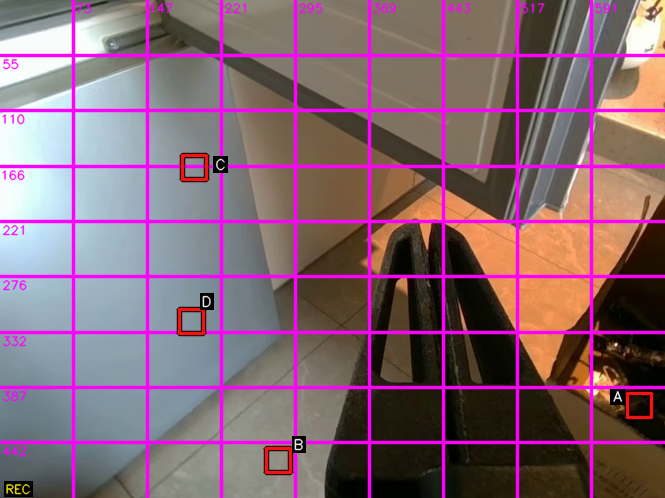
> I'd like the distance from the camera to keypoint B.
100.2cm
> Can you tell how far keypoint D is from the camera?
94.9cm
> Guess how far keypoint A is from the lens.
88.9cm
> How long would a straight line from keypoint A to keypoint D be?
89.1cm
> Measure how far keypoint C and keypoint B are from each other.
60.9cm
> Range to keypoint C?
79.3cm
